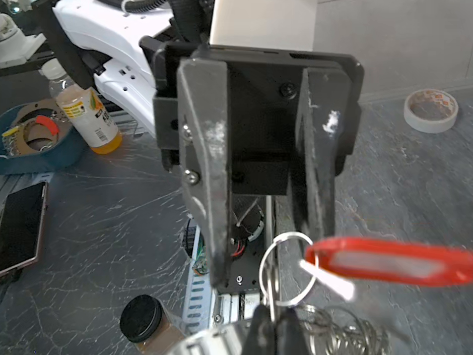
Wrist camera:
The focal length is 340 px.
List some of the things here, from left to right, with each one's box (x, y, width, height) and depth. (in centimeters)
plastic bottle: [40, 60, 82, 94], 64.3 cm
white tape roll: [403, 89, 56, 45], 64.2 cm

